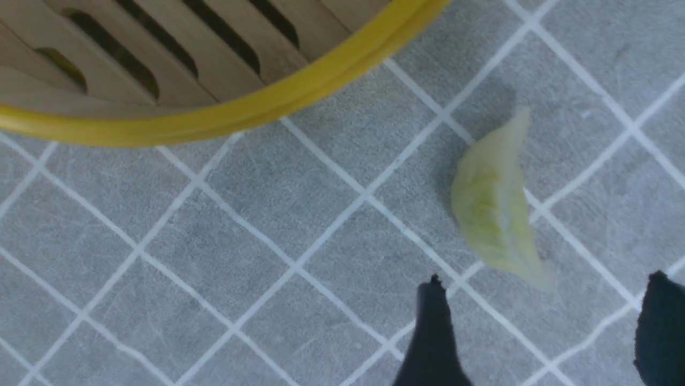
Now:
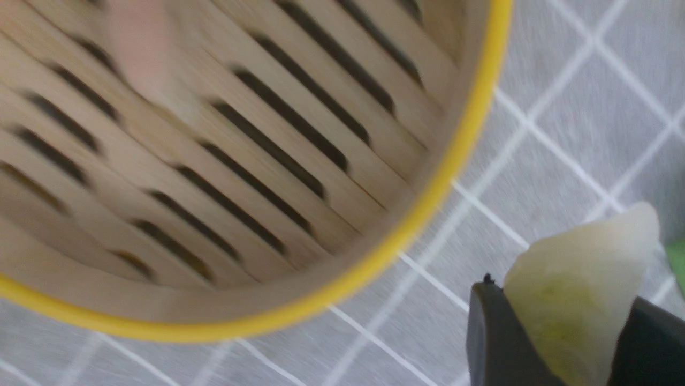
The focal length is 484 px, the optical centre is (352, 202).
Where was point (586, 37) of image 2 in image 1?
out of view
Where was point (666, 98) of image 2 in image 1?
out of view
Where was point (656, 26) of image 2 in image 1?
out of view
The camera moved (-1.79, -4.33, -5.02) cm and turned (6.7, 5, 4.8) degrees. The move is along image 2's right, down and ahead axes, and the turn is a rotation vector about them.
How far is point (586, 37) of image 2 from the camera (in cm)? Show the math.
Match in image 1: out of view, so can't triangulate
Depth ≈ 18.9 cm
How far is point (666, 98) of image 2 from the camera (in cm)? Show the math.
Match in image 1: out of view, so can't triangulate
Depth ≈ 19.7 cm
